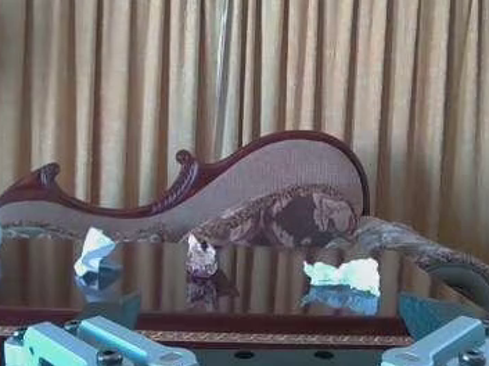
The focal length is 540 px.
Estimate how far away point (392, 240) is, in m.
1.818
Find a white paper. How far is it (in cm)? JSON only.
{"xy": [359, 275], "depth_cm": 88.1}
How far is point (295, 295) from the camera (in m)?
0.818
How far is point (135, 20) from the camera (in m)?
2.798
